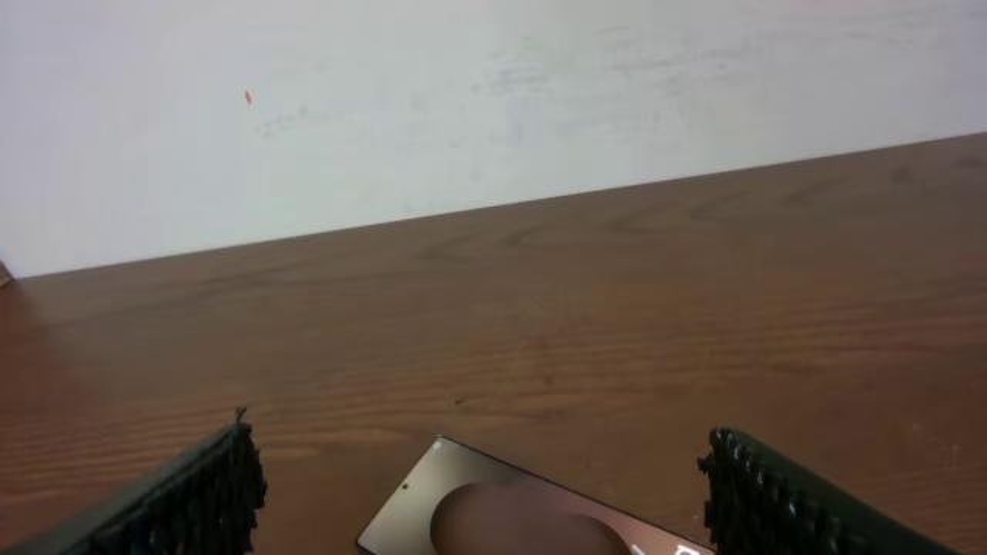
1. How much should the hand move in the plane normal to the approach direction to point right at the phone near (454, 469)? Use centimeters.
Left 2.4 cm / down 15.0 cm.
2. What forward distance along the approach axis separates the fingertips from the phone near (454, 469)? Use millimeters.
136 mm.
